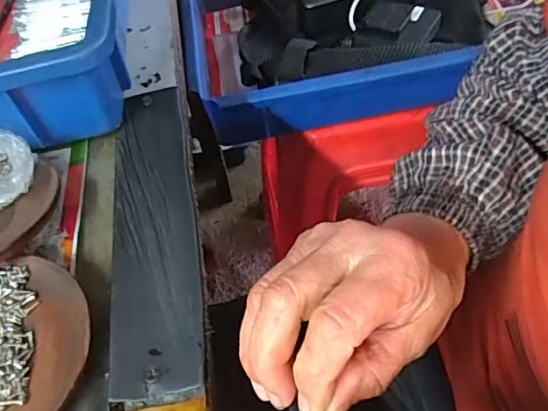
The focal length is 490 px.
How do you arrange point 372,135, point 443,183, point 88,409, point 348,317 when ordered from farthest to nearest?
point 372,135
point 443,183
point 88,409
point 348,317

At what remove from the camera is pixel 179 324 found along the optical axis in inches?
10.03

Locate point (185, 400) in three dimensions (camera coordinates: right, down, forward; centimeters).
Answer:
(-4.4, 9.7, 23.9)

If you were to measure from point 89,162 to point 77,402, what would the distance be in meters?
0.174

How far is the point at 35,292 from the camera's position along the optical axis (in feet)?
0.895

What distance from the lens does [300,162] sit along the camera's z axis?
56.9 centimetres

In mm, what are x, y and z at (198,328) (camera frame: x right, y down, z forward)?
(-40, 65, 254)

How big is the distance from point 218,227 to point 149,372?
0.880 meters

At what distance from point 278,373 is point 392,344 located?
0.051m

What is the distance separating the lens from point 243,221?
1.117 m

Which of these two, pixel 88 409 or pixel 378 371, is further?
pixel 88 409

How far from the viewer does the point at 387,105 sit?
0.522m

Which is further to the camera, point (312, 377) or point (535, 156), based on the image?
point (535, 156)

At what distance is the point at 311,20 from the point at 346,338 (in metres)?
0.538

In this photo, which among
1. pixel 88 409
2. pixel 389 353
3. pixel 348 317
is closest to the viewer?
pixel 348 317

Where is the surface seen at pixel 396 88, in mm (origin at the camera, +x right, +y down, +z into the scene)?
(118, -114, 491)

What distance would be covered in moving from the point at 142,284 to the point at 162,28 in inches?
10.52

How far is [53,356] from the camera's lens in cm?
24.8

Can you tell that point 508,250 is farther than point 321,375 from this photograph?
Yes

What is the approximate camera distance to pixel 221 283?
102.6 cm

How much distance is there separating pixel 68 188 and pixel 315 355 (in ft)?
0.744

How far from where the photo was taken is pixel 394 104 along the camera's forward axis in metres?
0.522

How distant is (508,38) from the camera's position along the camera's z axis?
1.120ft
